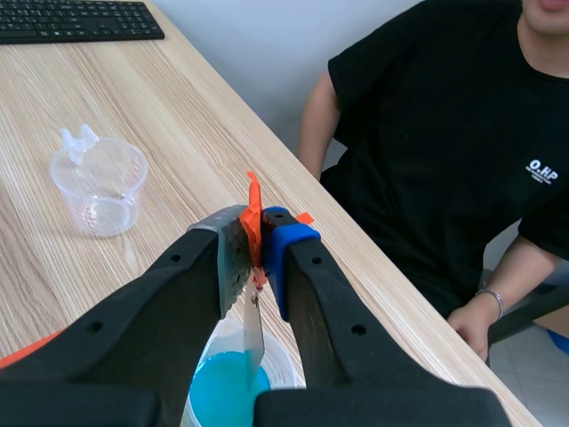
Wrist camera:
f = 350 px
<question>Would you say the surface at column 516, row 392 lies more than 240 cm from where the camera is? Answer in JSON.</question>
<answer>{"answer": false}</answer>
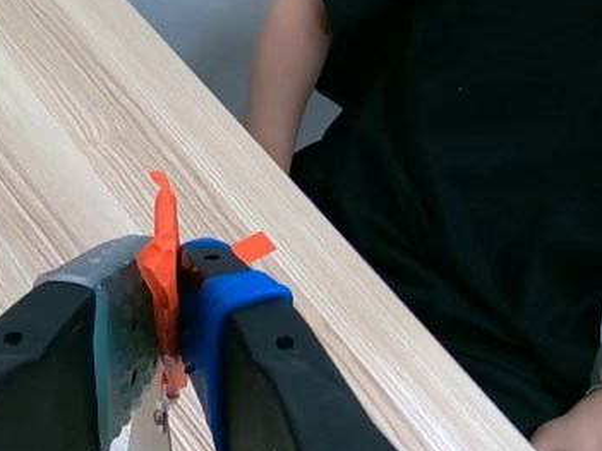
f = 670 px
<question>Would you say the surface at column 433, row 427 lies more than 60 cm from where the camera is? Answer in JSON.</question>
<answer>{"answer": false}</answer>
